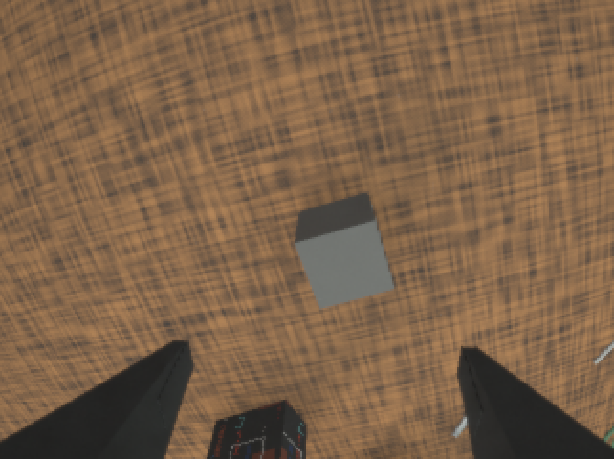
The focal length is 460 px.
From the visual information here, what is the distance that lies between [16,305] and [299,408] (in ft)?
0.888

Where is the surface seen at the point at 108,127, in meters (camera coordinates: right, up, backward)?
(-0.136, 0.068, -0.290)

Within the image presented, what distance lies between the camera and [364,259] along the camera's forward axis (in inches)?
10.58

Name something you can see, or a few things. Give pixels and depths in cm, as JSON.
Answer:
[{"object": "cube", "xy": [343, 251], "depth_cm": 26.7}]

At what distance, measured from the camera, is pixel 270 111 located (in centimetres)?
28.2

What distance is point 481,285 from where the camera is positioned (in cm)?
32.9

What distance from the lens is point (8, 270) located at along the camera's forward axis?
344 mm

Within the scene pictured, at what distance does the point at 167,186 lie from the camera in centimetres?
30.6

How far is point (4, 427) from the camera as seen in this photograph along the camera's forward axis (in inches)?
17.34

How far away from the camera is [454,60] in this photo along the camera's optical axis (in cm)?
26.3

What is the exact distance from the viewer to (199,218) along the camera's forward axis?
0.315 m

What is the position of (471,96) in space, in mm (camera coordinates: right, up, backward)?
(104, 84, -272)
